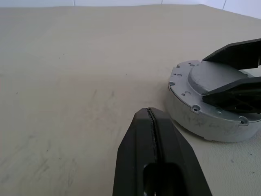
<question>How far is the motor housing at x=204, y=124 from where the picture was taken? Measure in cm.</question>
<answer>Around 13.2 cm.</answer>
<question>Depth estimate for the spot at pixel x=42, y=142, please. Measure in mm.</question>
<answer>Looks like 141 mm.</answer>
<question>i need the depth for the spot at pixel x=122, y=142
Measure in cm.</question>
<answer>Depth: 6.7 cm.</answer>
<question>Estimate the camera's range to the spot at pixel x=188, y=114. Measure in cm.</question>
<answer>About 13.6 cm.</answer>
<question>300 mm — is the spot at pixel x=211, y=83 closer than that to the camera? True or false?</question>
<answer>True</answer>
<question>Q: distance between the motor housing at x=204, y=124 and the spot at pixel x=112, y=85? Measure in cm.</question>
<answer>Approximately 12.2 cm.</answer>
